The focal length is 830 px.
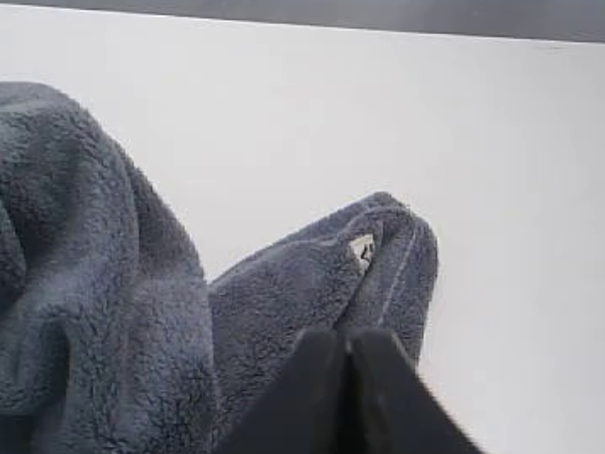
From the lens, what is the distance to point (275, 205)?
462 mm

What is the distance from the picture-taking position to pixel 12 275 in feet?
0.854

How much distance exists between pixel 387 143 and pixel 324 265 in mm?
163

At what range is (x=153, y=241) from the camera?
298 mm

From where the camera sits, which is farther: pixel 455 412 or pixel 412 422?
pixel 455 412

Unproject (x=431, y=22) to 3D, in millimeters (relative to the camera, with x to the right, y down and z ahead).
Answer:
(181, -288, 1161)

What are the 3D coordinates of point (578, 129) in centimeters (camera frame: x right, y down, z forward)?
(18.4, -6.5, 54.9)

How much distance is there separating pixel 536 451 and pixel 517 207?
6.79 inches

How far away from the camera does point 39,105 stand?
0.927 ft

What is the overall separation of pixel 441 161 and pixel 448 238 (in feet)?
0.257

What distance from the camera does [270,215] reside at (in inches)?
17.88

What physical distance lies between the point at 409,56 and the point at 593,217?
224 mm

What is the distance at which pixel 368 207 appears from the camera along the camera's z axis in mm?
432

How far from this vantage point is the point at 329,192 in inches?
18.71

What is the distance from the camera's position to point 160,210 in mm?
310

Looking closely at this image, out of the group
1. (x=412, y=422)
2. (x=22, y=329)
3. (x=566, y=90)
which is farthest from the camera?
(x=566, y=90)

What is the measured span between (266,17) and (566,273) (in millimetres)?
841

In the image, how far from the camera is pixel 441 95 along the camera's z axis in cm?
57.9

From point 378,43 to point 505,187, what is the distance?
0.211 metres

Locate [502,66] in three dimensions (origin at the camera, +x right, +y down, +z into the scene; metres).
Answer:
(0.151, -0.121, 0.622)

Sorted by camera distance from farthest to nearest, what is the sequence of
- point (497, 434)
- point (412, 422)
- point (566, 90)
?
1. point (566, 90)
2. point (497, 434)
3. point (412, 422)

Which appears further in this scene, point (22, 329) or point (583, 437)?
point (583, 437)

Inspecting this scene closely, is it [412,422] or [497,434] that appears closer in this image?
[412,422]
